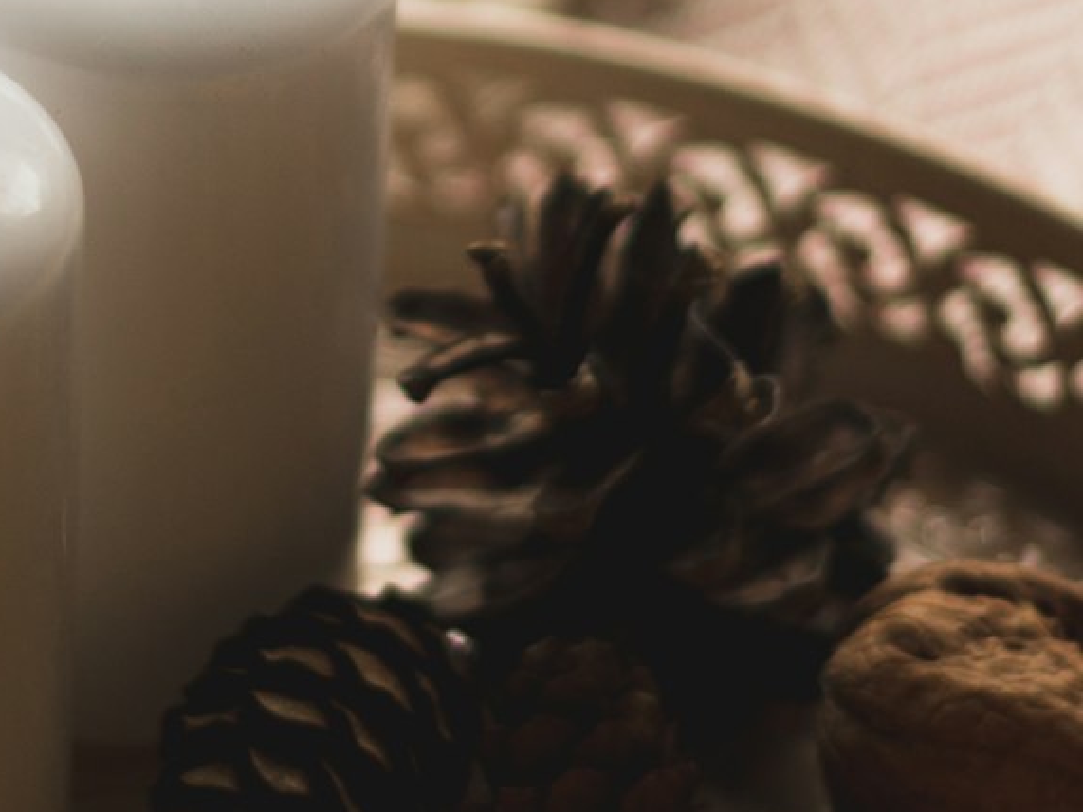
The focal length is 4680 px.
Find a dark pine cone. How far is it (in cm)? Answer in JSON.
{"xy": [638, 446], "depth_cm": 54.5}
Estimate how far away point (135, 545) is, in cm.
54.7
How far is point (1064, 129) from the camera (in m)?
0.697
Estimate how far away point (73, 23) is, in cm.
52.4
